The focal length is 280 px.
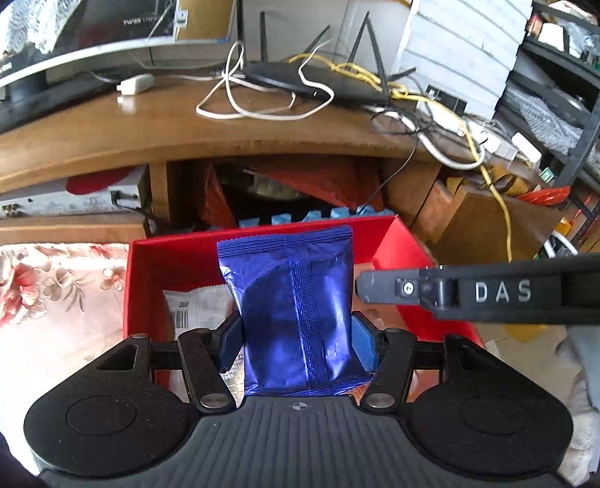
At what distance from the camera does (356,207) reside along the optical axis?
439 millimetres

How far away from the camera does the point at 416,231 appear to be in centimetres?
50.9

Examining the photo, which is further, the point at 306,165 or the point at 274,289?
the point at 306,165

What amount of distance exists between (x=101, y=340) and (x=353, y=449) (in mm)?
265

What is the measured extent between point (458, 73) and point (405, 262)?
634mm

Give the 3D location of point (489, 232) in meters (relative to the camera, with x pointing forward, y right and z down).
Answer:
(0.424, 0.343, -0.037)

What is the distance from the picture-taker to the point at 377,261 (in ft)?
1.139

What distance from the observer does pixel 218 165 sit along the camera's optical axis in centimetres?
35.1

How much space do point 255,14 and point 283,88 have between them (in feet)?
0.981

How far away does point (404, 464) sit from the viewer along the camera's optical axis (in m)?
0.039

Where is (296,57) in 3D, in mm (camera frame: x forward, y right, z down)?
(432, -7, -366)

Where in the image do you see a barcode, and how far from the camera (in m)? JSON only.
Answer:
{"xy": [181, 318], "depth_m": 0.221}

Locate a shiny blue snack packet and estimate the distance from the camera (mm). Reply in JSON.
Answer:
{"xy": [296, 308], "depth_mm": 141}

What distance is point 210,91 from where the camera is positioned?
1.068 ft

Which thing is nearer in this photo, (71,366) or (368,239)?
(71,366)

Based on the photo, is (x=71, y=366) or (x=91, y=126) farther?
(x=91, y=126)

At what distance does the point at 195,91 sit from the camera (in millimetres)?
351

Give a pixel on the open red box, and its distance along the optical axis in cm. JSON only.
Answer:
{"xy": [180, 248], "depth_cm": 23.7}

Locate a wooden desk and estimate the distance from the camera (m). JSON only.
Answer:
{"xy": [150, 135], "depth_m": 0.234}

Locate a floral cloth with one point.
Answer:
(56, 285)

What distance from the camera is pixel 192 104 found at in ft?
1.003

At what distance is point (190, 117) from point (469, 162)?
16.00 inches
